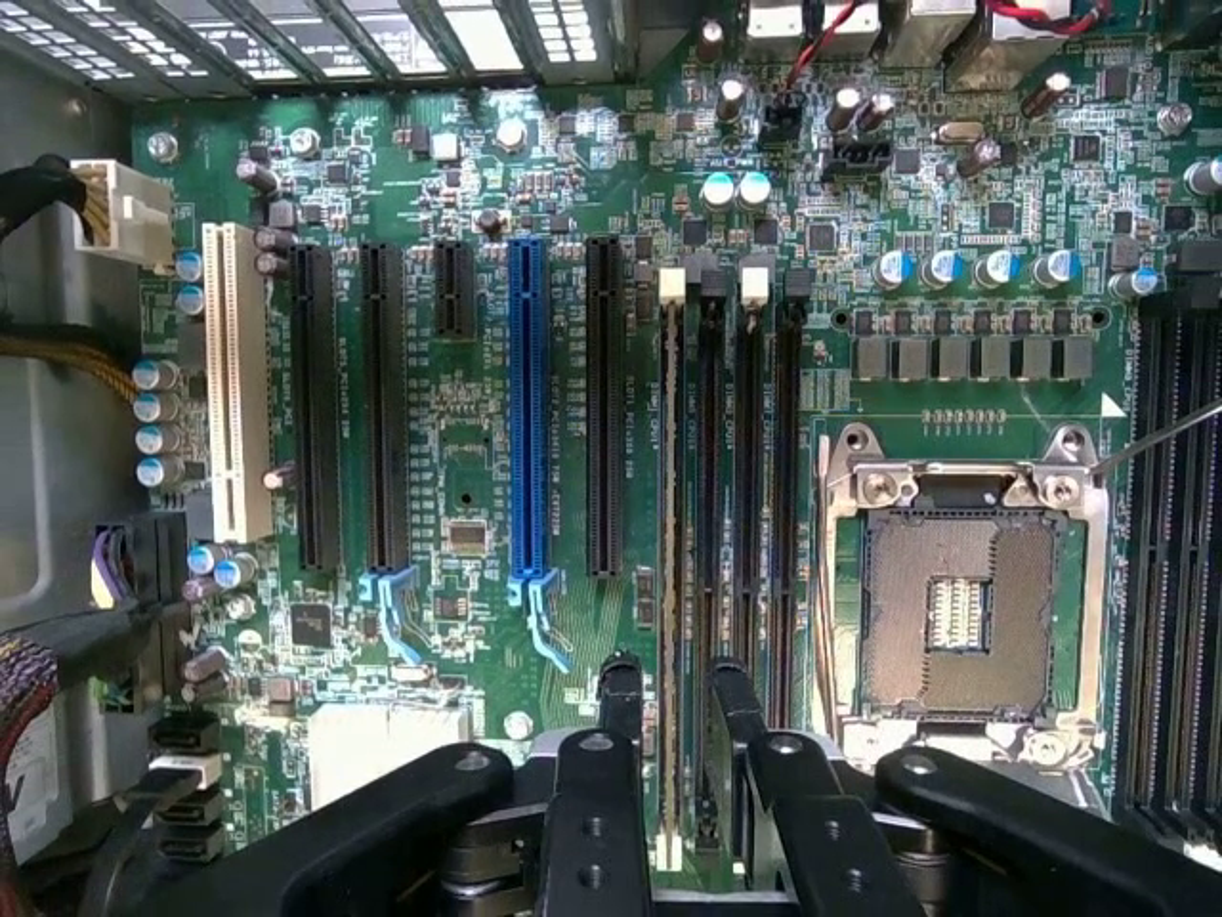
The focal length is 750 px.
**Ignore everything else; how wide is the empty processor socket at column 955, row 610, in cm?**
Approximately 4.9 cm

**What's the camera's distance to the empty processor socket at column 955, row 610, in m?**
Approximately 0.203 m

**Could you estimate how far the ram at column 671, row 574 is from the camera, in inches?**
Approximately 8.2 in

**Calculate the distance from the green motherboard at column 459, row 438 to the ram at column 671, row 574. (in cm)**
Approximately 7.0 cm

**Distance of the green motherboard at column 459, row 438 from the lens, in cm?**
Approximately 21.2 cm

